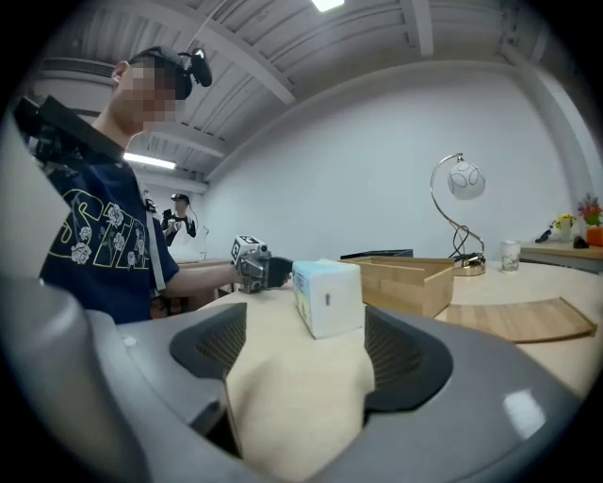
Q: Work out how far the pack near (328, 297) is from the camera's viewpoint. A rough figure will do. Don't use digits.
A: Seventeen centimetres.
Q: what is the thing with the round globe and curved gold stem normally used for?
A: it's a lamp, used for lighting up a room or table.
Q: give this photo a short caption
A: gripper's view of a tabletop workspace
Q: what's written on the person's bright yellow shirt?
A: the shirt is actually dark blue
